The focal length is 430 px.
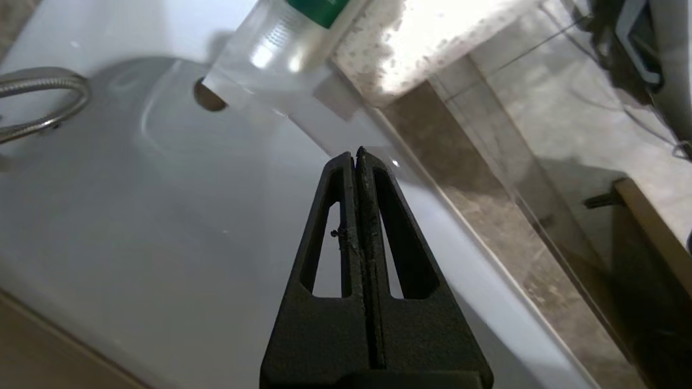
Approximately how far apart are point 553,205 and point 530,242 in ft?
2.288

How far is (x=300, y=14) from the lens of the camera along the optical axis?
0.169 m

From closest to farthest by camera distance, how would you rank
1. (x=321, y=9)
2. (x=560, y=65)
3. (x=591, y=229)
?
1. (x=321, y=9)
2. (x=560, y=65)
3. (x=591, y=229)

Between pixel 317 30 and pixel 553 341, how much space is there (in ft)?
1.931

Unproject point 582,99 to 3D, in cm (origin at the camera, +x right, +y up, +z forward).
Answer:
(54.1, 21.8, 99.7)

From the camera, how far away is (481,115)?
1.043m

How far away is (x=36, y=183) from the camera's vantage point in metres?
0.499

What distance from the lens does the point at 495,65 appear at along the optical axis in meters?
0.982

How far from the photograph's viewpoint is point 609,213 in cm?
114.3

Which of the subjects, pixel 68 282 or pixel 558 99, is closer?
pixel 68 282

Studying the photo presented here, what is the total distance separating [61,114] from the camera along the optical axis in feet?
1.324

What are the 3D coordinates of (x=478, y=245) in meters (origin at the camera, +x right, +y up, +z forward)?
(0.161, -0.062, 0.527)

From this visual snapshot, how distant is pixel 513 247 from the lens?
0.535 meters

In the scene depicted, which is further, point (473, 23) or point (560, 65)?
point (560, 65)

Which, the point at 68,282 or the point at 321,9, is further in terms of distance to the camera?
the point at 68,282

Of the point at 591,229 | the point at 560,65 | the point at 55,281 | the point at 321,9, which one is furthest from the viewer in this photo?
the point at 591,229

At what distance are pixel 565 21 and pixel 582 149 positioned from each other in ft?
1.049

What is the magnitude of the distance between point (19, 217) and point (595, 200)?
1230 mm

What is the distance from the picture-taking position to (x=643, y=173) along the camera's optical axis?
1070 millimetres

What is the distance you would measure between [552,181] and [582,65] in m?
0.299

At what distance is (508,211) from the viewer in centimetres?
50.5

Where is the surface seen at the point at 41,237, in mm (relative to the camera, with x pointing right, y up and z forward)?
(-415, -59, 551)

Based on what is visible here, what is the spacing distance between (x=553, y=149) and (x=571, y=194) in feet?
0.492
